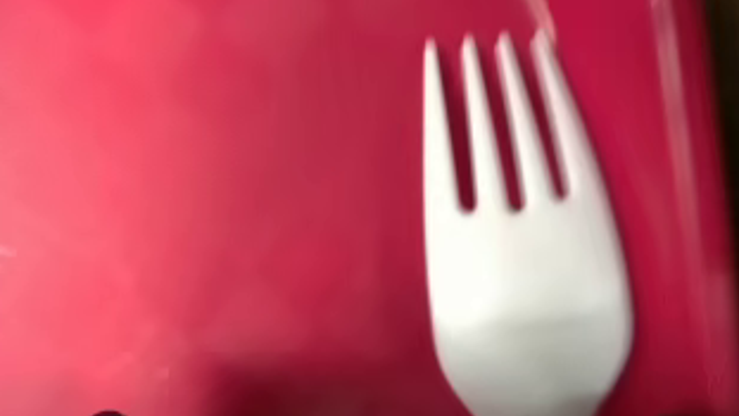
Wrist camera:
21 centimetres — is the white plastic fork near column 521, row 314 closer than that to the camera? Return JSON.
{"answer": true}
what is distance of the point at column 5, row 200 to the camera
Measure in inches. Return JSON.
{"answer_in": 4.3}
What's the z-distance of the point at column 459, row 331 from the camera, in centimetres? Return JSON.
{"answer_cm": 10.2}
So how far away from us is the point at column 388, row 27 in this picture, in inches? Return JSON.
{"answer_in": 4.2}
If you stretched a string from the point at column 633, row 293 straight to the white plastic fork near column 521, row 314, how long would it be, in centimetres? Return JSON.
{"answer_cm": 1.5}
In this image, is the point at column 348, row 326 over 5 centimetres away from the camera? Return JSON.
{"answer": true}
